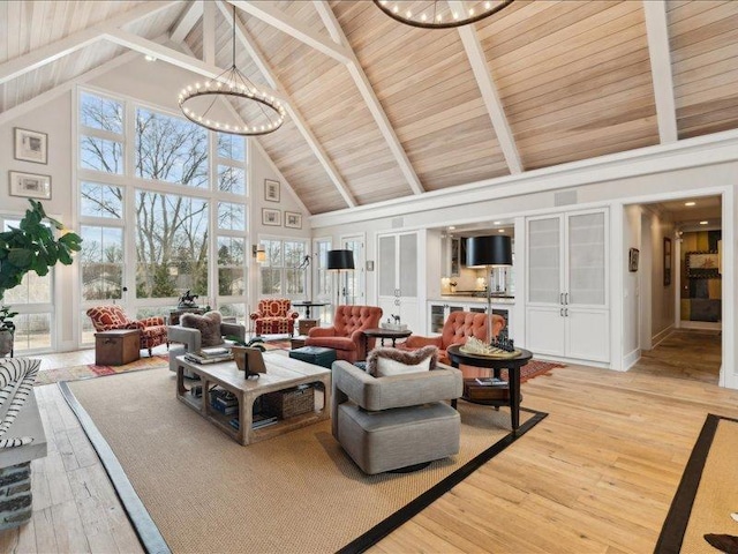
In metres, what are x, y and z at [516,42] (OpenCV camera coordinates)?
(1.87, -2.99, 4.85)

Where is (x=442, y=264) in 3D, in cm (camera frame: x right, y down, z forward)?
(160, -26, 833)

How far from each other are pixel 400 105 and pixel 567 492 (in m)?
5.95

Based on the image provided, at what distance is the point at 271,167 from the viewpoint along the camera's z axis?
967 centimetres

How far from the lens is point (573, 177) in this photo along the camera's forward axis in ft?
18.9

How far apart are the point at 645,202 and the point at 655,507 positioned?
4.39 meters

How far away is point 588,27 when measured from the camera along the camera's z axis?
173 inches

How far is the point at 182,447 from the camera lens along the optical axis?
2973 mm

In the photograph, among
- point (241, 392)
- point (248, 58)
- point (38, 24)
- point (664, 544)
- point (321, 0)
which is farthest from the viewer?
point (248, 58)

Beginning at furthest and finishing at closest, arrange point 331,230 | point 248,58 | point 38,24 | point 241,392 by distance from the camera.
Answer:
point 331,230 > point 248,58 > point 38,24 > point 241,392

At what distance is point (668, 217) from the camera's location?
8320mm

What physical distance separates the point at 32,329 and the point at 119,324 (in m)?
1.70

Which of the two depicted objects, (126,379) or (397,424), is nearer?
(397,424)

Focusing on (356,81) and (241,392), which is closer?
(241,392)

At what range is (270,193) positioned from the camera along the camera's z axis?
31.7ft

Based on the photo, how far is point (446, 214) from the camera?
748 cm

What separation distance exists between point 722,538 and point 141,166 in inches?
370

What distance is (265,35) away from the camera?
6848mm

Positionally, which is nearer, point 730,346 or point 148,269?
point 730,346

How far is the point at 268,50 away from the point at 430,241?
15.7 feet

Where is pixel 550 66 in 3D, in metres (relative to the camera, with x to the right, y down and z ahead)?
(2.34, -2.71, 4.89)

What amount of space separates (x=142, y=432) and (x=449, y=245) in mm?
6731

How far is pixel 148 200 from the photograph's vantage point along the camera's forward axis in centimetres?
784
